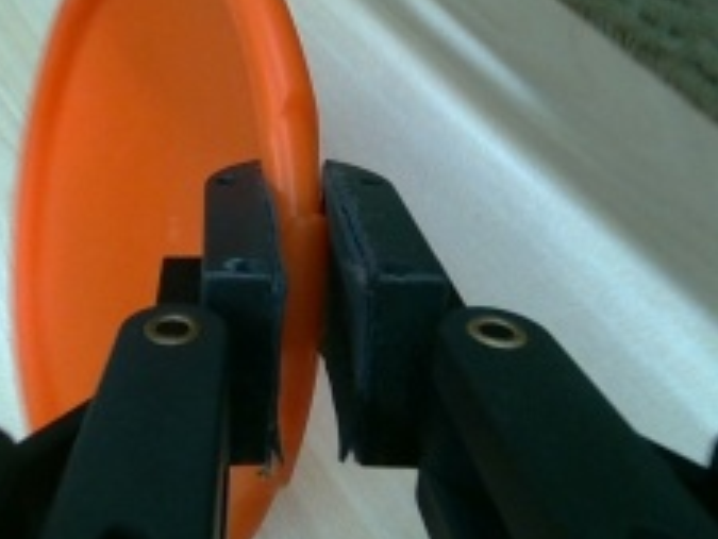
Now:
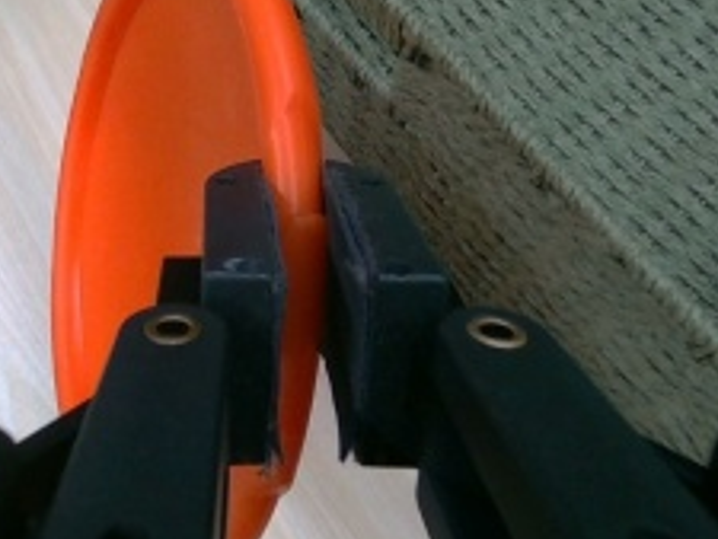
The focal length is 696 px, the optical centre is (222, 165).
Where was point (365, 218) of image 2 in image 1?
on the gripper
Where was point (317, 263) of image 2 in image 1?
on the gripper
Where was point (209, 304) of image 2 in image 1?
on the gripper
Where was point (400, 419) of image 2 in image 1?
on the gripper
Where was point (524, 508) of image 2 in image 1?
on the gripper
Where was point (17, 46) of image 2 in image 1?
out of view
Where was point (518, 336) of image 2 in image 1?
on the gripper
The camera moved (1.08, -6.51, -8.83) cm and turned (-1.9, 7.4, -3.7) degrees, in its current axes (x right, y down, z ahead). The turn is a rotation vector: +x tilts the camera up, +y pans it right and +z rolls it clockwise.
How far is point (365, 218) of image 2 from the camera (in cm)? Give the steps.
In image 1: it moves with the camera, so can't triangulate
Estimated depth ≈ 8.5 cm
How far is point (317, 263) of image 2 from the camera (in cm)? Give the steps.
In image 1: it moves with the camera, so can't triangulate
Estimated depth ≈ 9.1 cm
